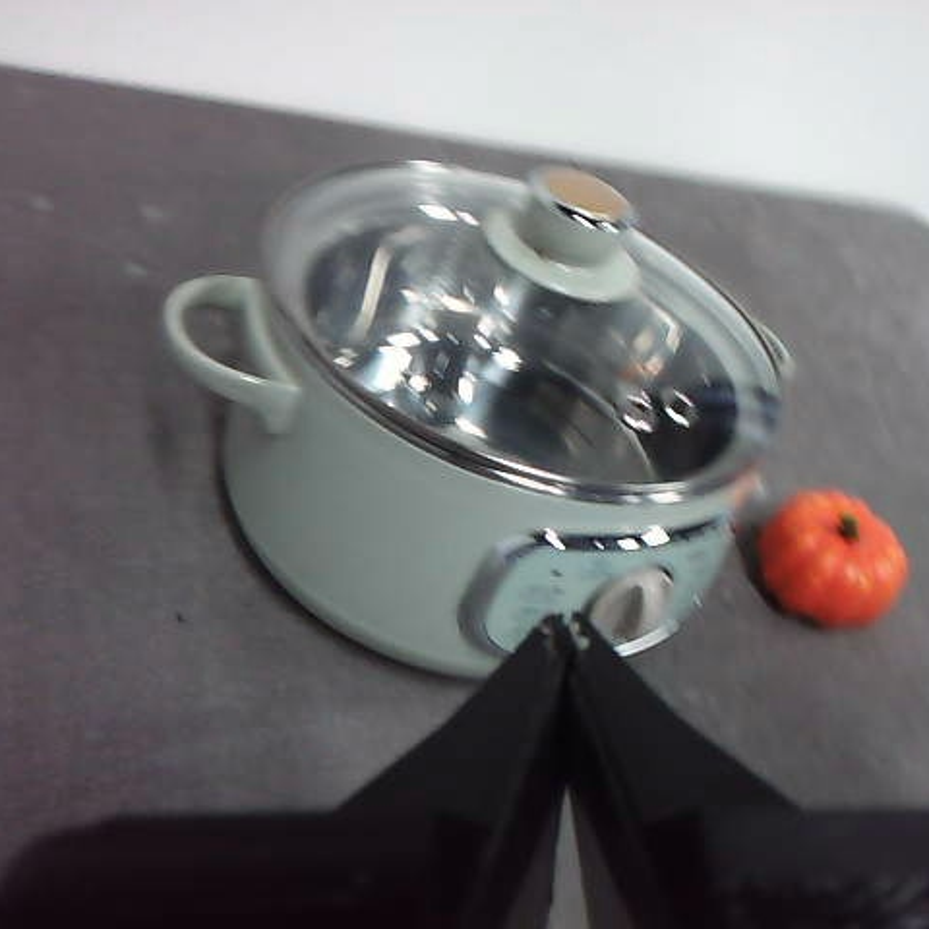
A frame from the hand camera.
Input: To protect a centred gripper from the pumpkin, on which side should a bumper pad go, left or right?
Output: right
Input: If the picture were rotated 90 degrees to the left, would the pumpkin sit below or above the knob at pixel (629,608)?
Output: above
